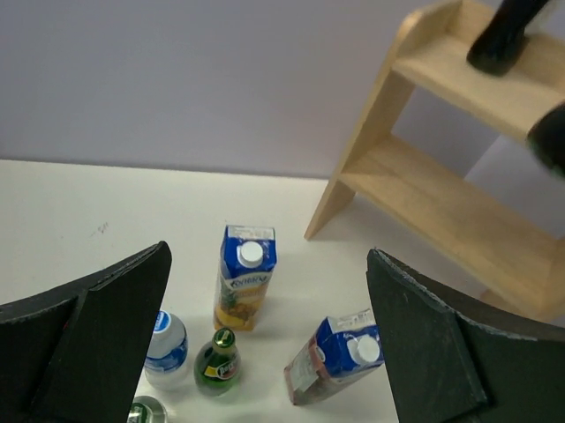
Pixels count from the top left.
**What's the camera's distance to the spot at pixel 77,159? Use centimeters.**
Depth: 77.4 cm.

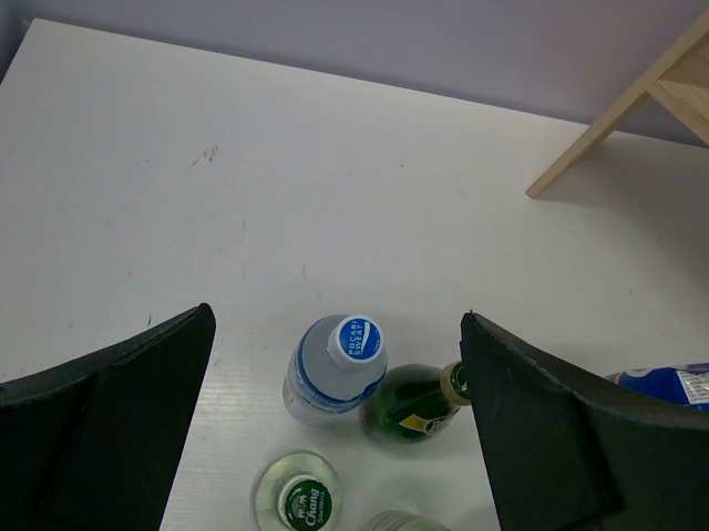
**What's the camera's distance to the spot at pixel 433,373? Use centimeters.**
Depth: 32.3 cm.

